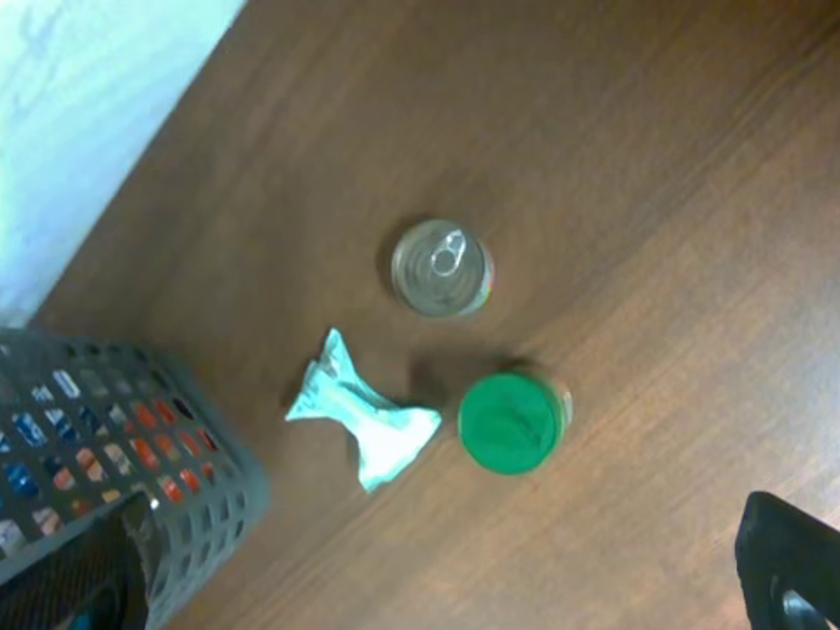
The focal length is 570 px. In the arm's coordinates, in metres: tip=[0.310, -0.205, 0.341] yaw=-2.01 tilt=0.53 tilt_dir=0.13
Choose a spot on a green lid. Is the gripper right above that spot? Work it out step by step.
Green lid: at (513, 420)
Going straight down, the gripper lands at: (596, 365)
Gap right in the picture ≈ -0.047 m
Gap up in the picture ≈ -0.030 m
Picture right, in the arm's axes = (cos(yaw), sin(yaw)) = (cos(-2.01), sin(-2.01)) = (-0.425, -0.905)
Picture up, in the arm's axes = (-sin(yaw), cos(yaw)) = (0.905, -0.425)
Move = gap right × picture right + gap up × picture up = -0.047 × (-0.425, -0.905) + (-0.030) × (0.905, -0.425) = (-0.007, 0.055) m
Goal = tip + move = (0.310, -0.205) + (-0.007, 0.055) = (0.303, -0.150) m
Length of the move = √((-0.007)² + 0.055²) = 0.055 m
Lined up (within 0.02 m)? 0.055 ≥ 0.02, so no
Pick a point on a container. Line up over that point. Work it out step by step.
Container: at (443, 270)
Going straight down, the gripper lands at: (596, 365)
Gap right in the picture ≈ -0.111 m
Gap up in the picture ≈ 0.073 m
Picture right, in the arm's axes = (cos(yaw), sin(yaw)) = (cos(-2.01), sin(-2.01)) = (-0.425, -0.905)
Picture up, in the arm's axes = (-sin(yaw), cos(yaw)) = (0.905, -0.425)
Move = gap right × picture right + gap up × picture up = -0.111 × (-0.425, -0.905) + 0.073 × (0.905, -0.425) = (0.113, 0.069) m
Goal = tip + move = (0.310, -0.205) + (0.113, 0.069) = (0.423, -0.136) m
Length of the move = √(0.113² + 0.069²) = 0.132 m
Lined up before the move (within 0.02 m)? 0.132 ≥ 0.02, so no
